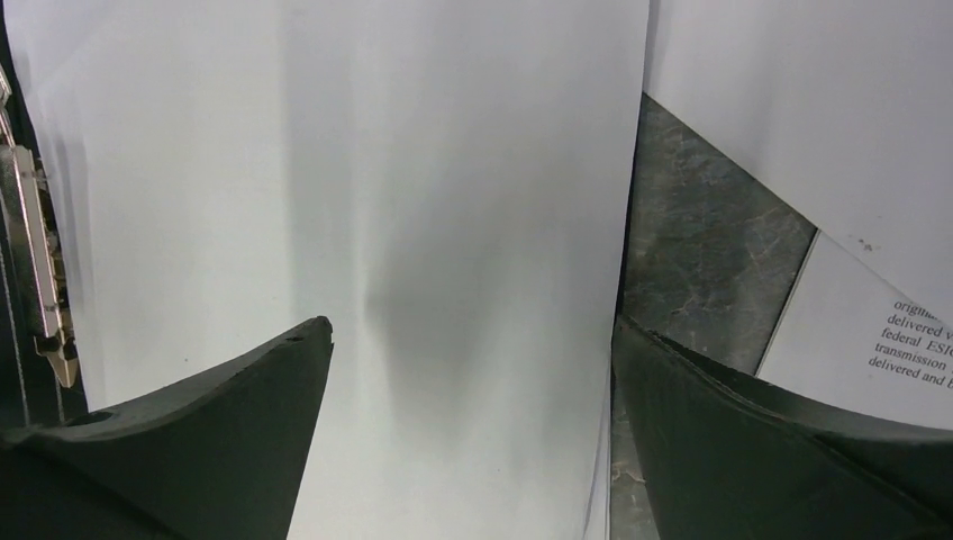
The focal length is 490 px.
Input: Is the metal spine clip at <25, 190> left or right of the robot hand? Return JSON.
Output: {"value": "left"}
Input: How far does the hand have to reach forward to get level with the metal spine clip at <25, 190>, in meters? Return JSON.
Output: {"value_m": 0.07}
